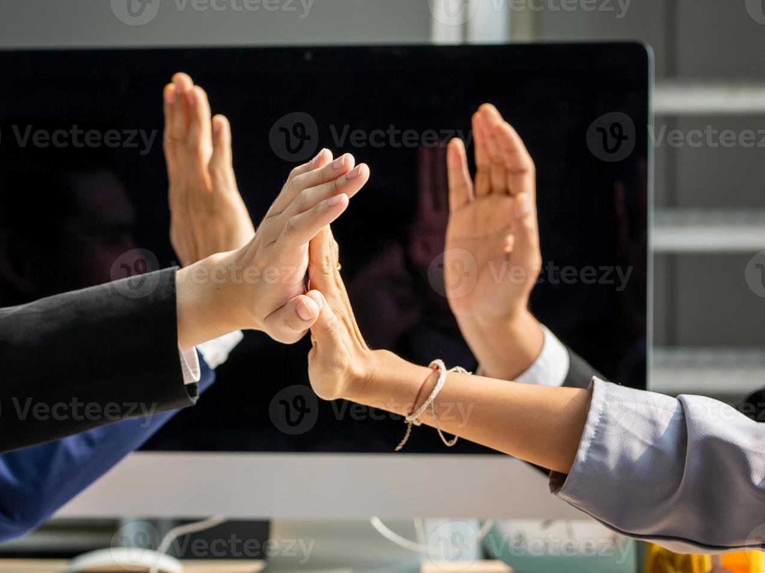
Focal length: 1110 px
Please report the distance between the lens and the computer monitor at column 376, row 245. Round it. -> In this image, the depth of the computer monitor at column 376, row 245 is roughly 39 in.
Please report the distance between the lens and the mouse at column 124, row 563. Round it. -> In this image, the depth of the mouse at column 124, row 563 is roughly 44 in.
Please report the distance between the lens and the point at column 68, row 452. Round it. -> In this image, the depth of the point at column 68, row 452 is roughly 38 in.
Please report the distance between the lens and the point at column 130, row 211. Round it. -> In this image, the depth of the point at column 130, row 211 is roughly 40 in.
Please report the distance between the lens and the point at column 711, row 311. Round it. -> In this image, the depth of the point at column 711, row 311 is roughly 57 in.
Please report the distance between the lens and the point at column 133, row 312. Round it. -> In this image, the depth of the point at column 133, row 312 is roughly 28 in.
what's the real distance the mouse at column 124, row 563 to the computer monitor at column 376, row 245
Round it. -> The straight-line distance between the mouse at column 124, row 563 and the computer monitor at column 376, row 245 is 16 in.
